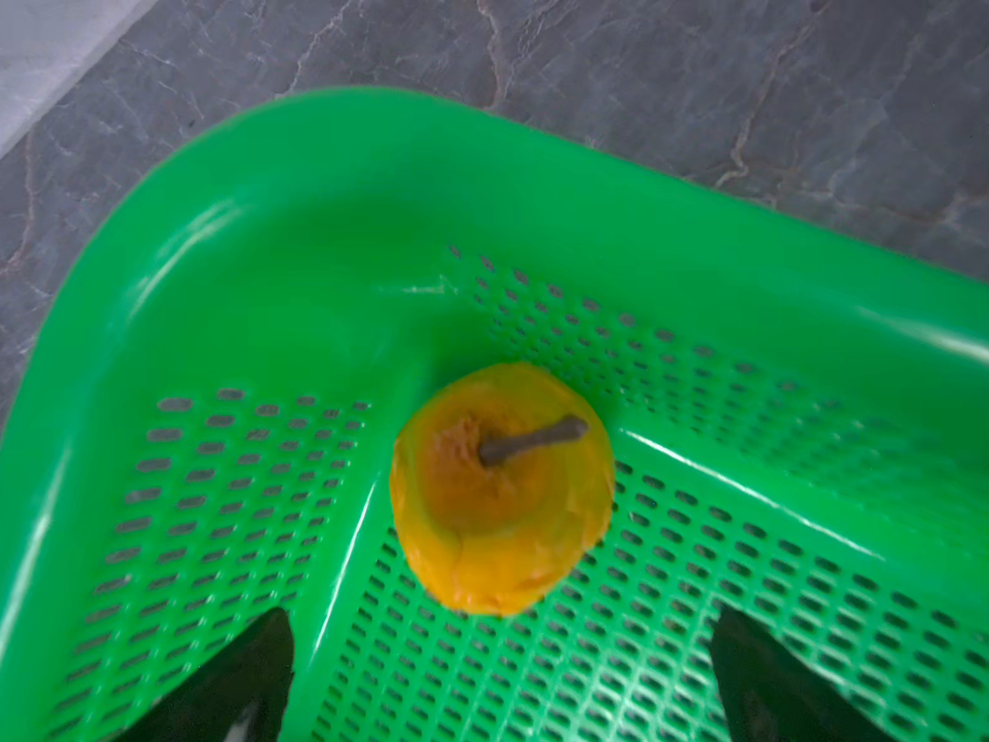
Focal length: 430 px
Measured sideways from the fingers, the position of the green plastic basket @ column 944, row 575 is 13 centimetres to the right.
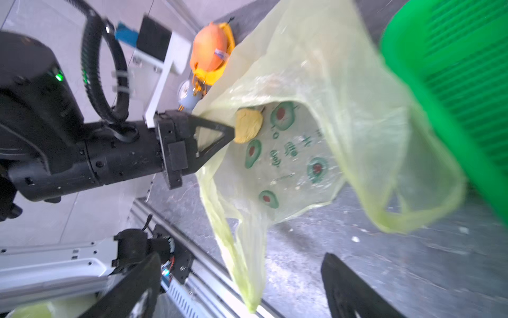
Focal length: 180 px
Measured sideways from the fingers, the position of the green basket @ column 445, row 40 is 26 centimetres to the right.
